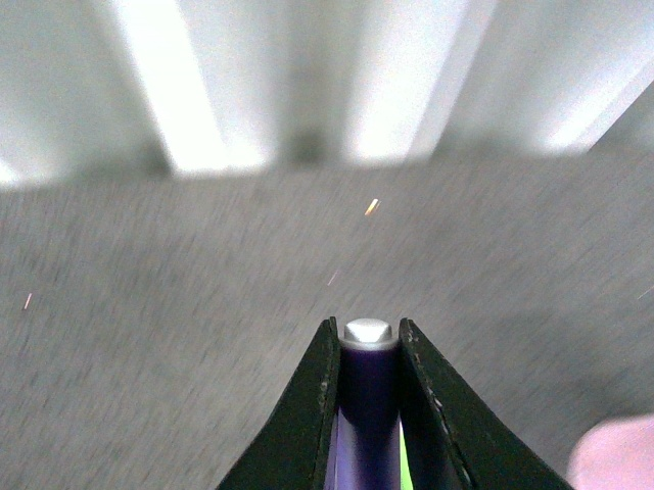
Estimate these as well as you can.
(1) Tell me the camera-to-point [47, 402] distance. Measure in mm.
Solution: 221
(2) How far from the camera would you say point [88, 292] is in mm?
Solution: 250
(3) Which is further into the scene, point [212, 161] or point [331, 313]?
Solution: point [212, 161]
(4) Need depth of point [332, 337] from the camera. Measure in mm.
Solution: 92
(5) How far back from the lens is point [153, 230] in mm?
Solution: 271
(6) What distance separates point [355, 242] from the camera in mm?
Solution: 275
